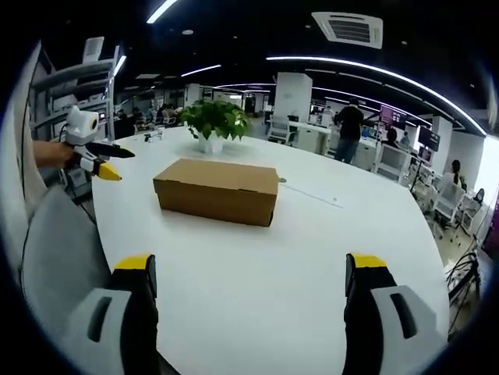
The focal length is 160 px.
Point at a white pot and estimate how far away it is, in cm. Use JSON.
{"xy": [212, 144], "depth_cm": 84.3}
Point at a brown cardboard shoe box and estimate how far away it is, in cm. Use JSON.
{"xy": [228, 191], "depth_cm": 34.4}
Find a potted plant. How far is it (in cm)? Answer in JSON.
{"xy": [214, 121], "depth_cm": 74.8}
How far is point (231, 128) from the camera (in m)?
0.802
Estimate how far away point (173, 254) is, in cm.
27.4
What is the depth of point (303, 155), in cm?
98.0
